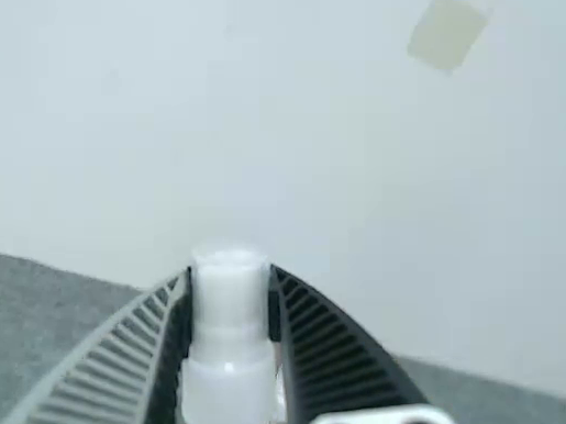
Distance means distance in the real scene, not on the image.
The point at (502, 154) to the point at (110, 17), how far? 44.0 cm
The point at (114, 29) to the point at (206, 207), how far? 21.7 cm
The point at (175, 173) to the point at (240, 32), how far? 17.3 cm
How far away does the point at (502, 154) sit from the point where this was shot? 56.7 cm
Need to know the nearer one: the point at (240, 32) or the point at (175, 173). The point at (240, 32)
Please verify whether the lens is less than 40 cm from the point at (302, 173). No
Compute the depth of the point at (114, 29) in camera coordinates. 48.1 cm
